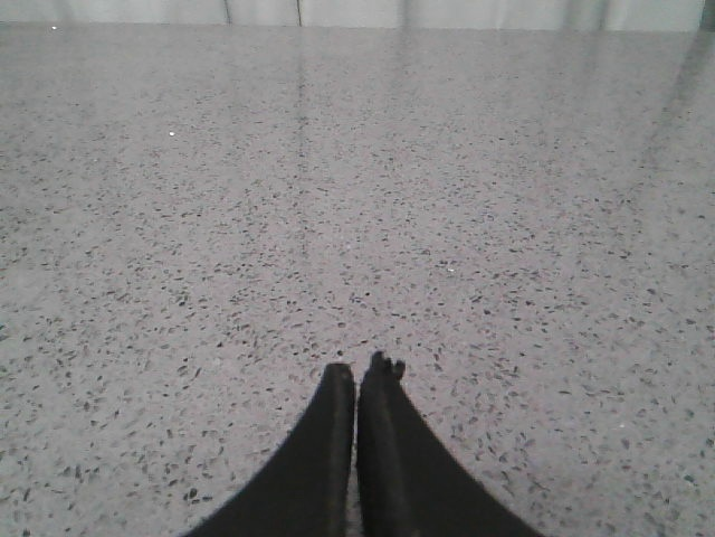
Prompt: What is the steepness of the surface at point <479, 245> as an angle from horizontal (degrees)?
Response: 0°

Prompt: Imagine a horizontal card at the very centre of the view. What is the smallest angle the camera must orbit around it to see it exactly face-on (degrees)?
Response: 53°

